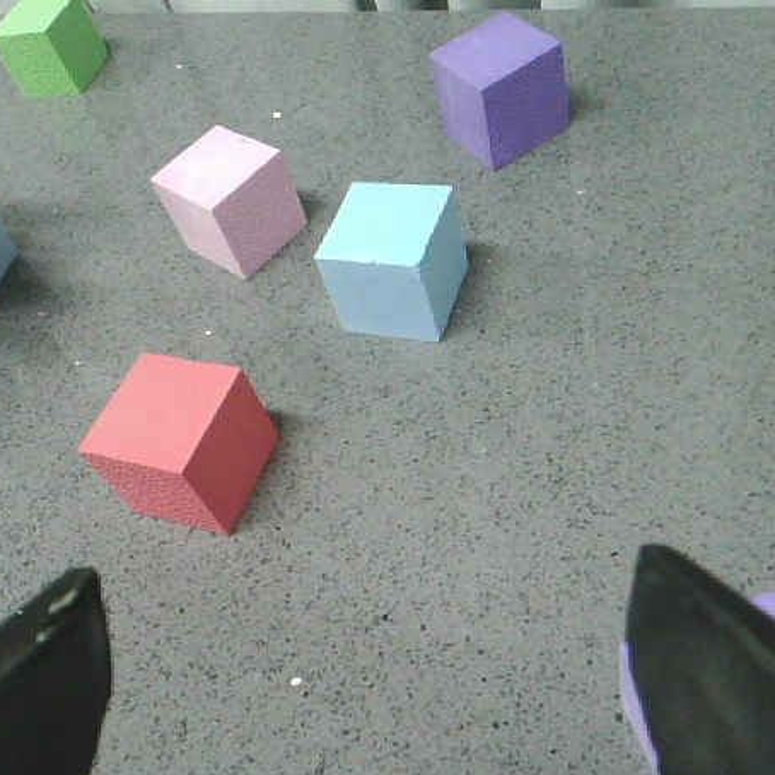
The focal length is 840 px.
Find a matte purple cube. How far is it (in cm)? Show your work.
Position in the image: (499, 75)
Edges: (444, 122), (563, 54)
Apparent span = √((563 - 444)² + (122 - 54)²) = 137 px
Real span ≈ 8.5 cm
Depth = focal length · real span / apparent span = 840 · 8.5 / 137 = 52.1 cm
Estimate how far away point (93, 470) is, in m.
0.469
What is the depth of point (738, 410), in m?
0.394
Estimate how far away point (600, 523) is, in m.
0.377
